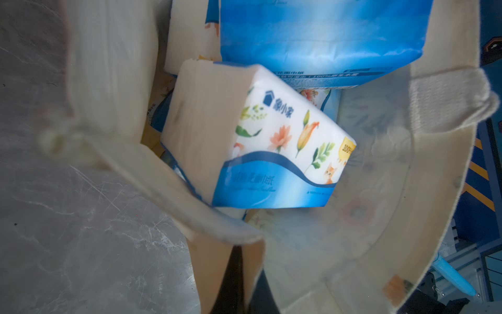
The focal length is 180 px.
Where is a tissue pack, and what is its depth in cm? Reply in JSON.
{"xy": [258, 149], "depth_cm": 9.2}
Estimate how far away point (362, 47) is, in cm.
10.6
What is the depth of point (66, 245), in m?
0.28
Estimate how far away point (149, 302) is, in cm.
30.4
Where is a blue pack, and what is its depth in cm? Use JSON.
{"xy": [325, 44], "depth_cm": 10.7}
